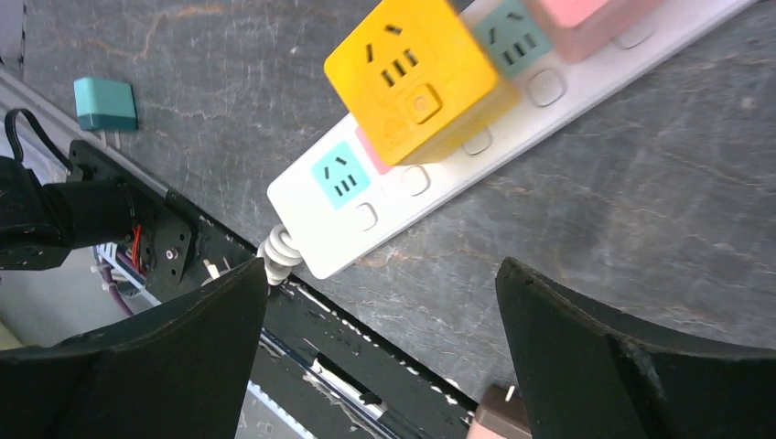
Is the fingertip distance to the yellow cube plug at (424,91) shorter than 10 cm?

Yes

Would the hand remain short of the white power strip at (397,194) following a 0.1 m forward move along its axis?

No

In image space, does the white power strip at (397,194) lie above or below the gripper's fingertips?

Above

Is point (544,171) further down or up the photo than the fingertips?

Up

